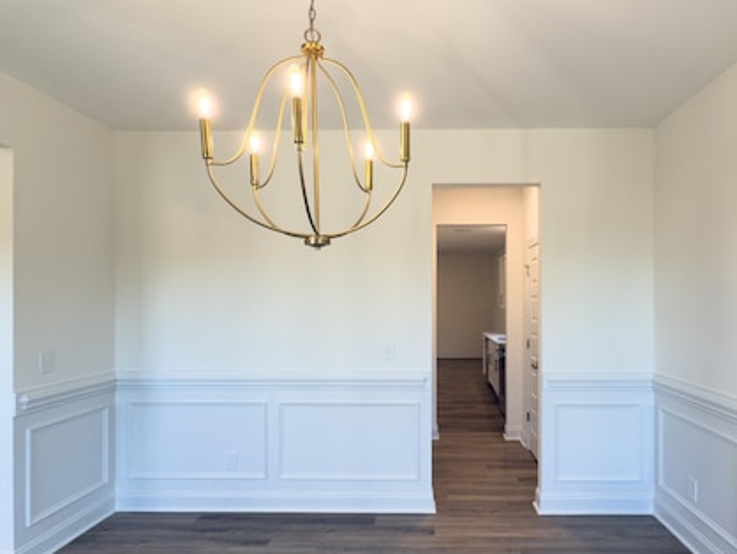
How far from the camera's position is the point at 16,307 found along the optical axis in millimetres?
2816

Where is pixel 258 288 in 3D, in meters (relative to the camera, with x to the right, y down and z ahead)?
(-0.71, 0.08, 3.61)

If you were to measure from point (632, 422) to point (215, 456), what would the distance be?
273cm

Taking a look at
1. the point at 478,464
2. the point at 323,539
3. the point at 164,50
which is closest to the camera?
the point at 164,50

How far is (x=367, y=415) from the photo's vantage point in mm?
3541

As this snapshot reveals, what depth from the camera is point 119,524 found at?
11.0ft

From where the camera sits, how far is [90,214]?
3.46 metres

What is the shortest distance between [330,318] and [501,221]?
7.99ft

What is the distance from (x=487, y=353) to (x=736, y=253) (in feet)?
20.6

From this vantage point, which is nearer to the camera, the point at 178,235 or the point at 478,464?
the point at 178,235

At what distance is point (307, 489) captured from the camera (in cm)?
353

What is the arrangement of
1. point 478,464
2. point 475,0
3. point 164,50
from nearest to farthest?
1. point 475,0
2. point 164,50
3. point 478,464

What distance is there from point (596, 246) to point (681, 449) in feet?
4.32

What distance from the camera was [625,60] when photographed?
2.54 m

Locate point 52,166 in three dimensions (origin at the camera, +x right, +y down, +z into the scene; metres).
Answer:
(-1.75, -0.60, 3.15)

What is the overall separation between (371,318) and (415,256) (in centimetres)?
49

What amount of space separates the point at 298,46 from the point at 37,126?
159cm

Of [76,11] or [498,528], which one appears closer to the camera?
[76,11]

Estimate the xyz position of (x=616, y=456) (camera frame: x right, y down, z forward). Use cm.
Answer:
(161, 117, 340)

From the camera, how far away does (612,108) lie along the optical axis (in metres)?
3.15

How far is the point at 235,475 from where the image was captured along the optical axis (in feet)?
11.7

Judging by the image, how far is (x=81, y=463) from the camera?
3.30 metres

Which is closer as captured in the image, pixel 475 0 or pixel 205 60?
pixel 475 0
